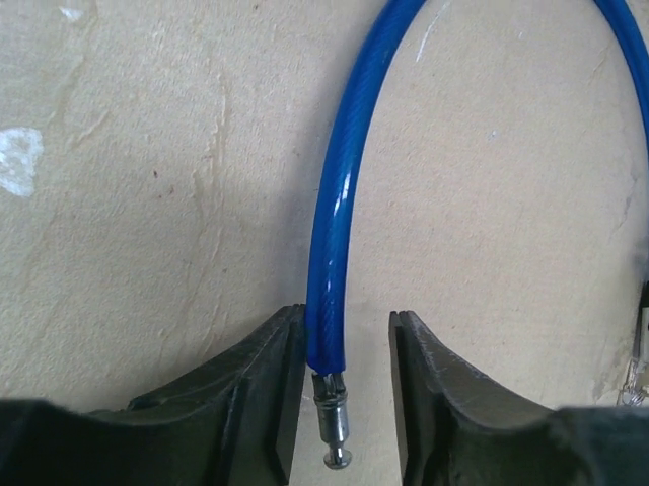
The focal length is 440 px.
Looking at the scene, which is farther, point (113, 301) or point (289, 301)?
point (289, 301)

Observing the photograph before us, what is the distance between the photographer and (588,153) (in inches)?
10.07

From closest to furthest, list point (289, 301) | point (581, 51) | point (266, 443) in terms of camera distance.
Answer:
1. point (266, 443)
2. point (289, 301)
3. point (581, 51)

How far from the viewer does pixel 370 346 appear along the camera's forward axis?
0.18 m

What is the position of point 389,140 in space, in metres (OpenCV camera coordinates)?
(0.027, -0.043, 0.180)

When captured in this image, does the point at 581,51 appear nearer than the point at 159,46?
No

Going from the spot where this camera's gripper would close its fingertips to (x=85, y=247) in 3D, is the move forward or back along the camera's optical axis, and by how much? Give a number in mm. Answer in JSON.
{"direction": "back", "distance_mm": 19}

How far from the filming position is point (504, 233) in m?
0.22

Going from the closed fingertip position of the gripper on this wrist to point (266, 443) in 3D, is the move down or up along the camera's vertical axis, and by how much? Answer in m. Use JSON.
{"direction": "down", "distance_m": 0.018}

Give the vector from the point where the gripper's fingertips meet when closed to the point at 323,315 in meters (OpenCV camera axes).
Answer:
(-0.008, -0.001, 0.000)

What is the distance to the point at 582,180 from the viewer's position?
0.25m

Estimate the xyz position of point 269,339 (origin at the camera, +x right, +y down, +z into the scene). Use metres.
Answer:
(-0.013, 0.024, 0.109)

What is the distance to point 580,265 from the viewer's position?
25.6 centimetres

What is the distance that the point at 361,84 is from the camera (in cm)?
15.9

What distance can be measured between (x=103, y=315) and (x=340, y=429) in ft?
0.27

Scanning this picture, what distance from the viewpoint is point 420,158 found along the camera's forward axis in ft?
0.62

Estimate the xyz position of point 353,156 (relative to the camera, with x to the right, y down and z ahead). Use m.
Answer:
(0.011, -0.030, 0.154)

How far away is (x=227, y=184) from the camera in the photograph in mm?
148

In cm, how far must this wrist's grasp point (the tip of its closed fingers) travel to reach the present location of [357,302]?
2.7

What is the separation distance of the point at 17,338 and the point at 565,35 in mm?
289

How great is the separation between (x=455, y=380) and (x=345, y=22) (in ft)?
0.46

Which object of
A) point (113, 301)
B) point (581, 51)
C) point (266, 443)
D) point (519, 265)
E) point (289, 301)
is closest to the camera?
point (266, 443)

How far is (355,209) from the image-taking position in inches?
6.79

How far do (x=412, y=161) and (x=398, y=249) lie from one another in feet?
0.13

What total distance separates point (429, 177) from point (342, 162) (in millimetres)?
56

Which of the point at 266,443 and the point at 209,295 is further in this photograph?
the point at 209,295

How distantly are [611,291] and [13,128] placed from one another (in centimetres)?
32.3
